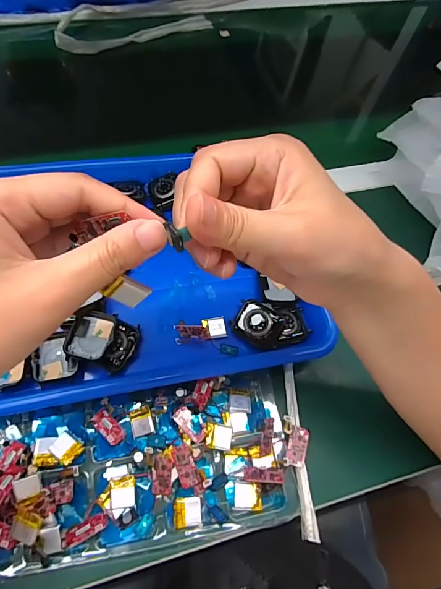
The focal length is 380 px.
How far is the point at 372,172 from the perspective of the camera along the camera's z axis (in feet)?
1.54

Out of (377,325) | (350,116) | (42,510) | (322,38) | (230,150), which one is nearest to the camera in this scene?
(230,150)

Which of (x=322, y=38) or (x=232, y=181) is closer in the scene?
(x=232, y=181)

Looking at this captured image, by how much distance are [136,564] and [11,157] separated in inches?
58.61

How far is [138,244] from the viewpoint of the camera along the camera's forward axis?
156 millimetres

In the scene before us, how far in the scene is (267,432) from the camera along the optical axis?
31.9 centimetres

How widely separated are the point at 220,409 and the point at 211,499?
0.07 metres

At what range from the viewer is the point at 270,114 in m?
2.12

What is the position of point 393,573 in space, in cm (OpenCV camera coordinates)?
(22.3, 35.9, 54.9)

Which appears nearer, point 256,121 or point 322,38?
point 322,38

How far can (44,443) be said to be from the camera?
30.0 centimetres

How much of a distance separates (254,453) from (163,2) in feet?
2.26

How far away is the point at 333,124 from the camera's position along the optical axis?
1101mm

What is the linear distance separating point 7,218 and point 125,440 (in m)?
0.23

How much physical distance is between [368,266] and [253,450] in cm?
19.8

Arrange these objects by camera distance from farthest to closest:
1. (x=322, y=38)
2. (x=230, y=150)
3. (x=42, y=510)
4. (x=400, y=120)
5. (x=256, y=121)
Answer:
(x=256, y=121), (x=322, y=38), (x=400, y=120), (x=42, y=510), (x=230, y=150)

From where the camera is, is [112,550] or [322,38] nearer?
[112,550]

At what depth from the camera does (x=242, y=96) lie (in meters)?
2.14

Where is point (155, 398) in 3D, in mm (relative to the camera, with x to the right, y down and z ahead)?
(-56, 87, 329)

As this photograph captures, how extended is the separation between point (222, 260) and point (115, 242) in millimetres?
50

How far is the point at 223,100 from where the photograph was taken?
2.16 meters

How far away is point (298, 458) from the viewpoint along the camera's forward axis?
1.049 ft

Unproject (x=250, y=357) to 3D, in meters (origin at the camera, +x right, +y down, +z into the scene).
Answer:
(0.026, 0.056, 0.355)
